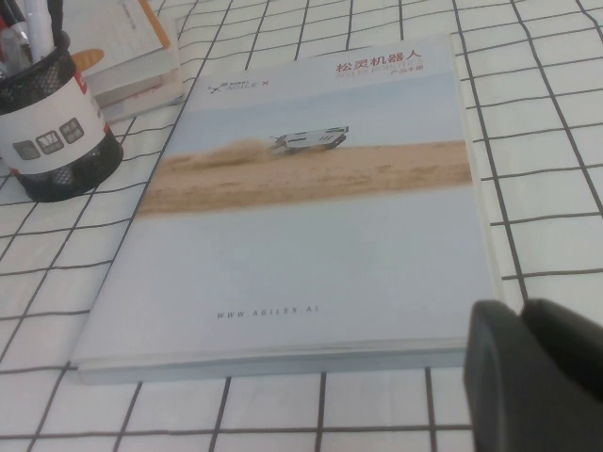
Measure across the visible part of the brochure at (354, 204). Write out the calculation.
True size ≈ 22.0 cm
Edge pixels: (137, 215), (477, 199)
Size in the image = √((477 - 137)² + (215 - 199)²) = 340 px
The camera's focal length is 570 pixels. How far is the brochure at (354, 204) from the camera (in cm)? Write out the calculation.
Depth = focal length × true size / size in the image = 570 × 22.0 / 340 = 36.9 cm
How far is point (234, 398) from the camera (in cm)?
27.4
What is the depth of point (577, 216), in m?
0.30
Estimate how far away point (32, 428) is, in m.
0.29
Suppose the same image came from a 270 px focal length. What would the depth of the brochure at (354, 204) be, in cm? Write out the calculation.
Depth = focal length × true size / size in the image = 270 × 22.0 / 340 = 17.5 cm
